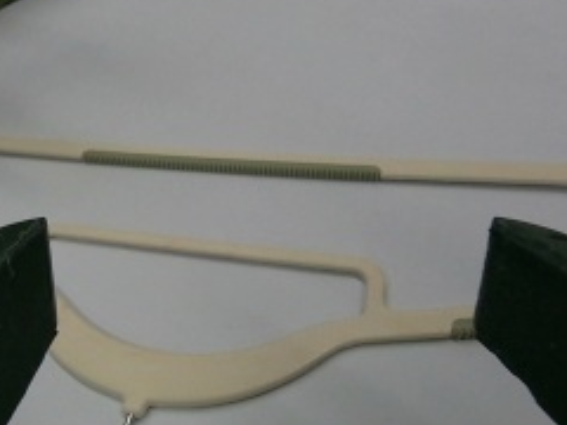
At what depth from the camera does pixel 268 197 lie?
0.231 meters

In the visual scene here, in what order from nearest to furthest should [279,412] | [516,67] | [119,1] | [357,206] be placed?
[279,412]
[357,206]
[516,67]
[119,1]

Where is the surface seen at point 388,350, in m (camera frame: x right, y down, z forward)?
(0.035, 0.047, 0.179)

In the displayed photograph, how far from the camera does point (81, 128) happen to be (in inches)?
10.85

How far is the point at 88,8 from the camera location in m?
0.377

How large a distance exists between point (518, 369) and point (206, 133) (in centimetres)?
20.1

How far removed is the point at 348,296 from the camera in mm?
194

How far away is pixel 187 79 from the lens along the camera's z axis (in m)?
0.301

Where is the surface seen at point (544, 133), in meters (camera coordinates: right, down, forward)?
(0.117, -0.036, 0.248)

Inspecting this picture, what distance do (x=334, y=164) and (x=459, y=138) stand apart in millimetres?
60

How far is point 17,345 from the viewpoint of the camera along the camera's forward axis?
0.250ft

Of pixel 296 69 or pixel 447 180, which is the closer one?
pixel 447 180

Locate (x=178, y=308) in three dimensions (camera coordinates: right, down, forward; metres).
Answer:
(-0.041, 0.037, 0.194)

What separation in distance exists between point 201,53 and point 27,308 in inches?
10.52

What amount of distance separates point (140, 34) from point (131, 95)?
73 millimetres

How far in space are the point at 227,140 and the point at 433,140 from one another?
9.8cm

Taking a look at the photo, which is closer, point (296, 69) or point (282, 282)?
point (282, 282)

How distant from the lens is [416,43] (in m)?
0.307

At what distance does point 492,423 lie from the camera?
0.161m

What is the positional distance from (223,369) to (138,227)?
80 millimetres

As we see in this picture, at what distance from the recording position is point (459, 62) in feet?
0.956

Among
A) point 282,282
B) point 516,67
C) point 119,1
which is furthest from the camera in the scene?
point 119,1

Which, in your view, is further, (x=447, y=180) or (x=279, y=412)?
(x=447, y=180)
